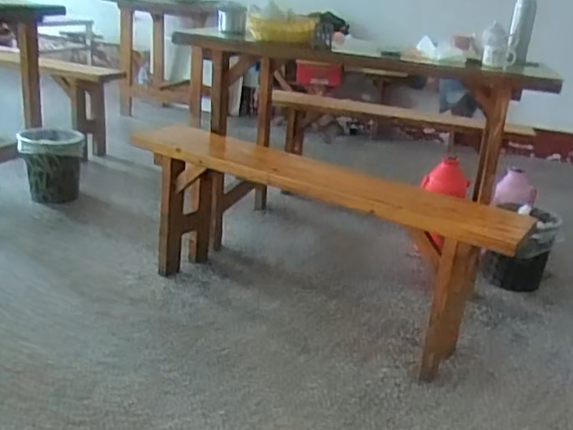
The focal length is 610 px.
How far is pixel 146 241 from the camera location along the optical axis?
2.220 meters

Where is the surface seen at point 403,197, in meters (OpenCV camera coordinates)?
(0.284, -0.042, 1.473)

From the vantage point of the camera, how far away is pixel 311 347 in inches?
65.44

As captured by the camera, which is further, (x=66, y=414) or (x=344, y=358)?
(x=344, y=358)

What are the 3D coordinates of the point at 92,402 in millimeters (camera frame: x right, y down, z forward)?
(-433, 419, 1403)

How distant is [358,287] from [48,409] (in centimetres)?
103.4

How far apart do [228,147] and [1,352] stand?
82.5 cm

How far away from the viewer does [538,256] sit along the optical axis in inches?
81.40

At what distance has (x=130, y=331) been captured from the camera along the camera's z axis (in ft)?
5.577

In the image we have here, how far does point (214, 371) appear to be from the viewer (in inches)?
60.57

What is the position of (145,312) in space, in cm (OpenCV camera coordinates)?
(-40.1, 27.8, 177.8)

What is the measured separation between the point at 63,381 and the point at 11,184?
4.762ft

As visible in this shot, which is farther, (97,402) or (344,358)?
(344,358)

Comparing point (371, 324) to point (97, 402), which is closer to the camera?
point (97, 402)

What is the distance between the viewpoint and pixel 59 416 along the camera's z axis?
1.367m

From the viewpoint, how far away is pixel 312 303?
1.877 metres

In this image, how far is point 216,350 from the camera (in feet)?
5.351

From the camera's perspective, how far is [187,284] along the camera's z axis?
192.1 cm

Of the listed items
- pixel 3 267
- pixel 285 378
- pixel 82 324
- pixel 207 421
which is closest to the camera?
pixel 207 421

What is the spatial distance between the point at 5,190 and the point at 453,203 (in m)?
1.952

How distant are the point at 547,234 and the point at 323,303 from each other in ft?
2.638

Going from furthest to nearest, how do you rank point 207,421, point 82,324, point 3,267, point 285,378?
1. point 3,267
2. point 82,324
3. point 285,378
4. point 207,421

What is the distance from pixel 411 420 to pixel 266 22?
1.263m
